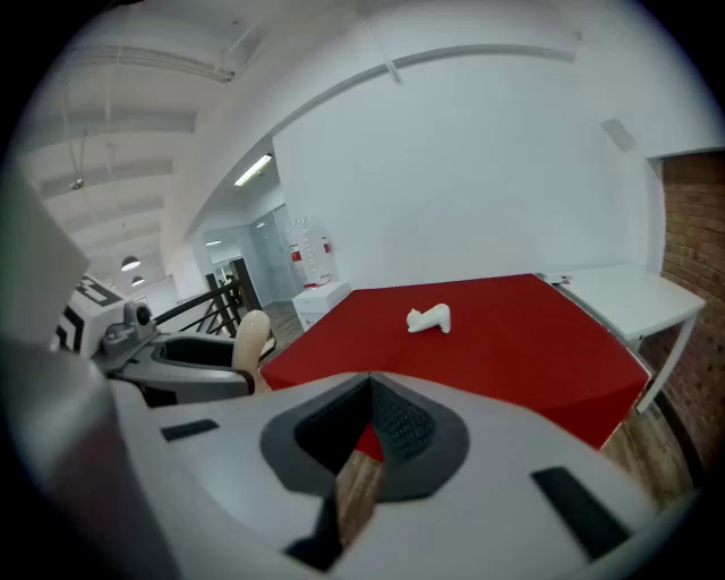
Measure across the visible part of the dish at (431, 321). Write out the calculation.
Physical size ~ 15.2 cm
Edges: (407, 318), (450, 318)
Size in the image = 450 - 407 = 43 px
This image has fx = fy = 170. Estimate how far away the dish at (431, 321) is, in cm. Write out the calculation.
Depth = focal length * physical size / size in the image = 170 * 15.2 / 43 = 60.1 cm
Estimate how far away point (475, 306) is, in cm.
64.2
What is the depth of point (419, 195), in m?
0.851
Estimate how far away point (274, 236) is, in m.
3.589
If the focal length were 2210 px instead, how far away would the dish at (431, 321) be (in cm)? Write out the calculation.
Depth = focal length * physical size / size in the image = 2210 * 15.2 / 43 = 781.2 cm
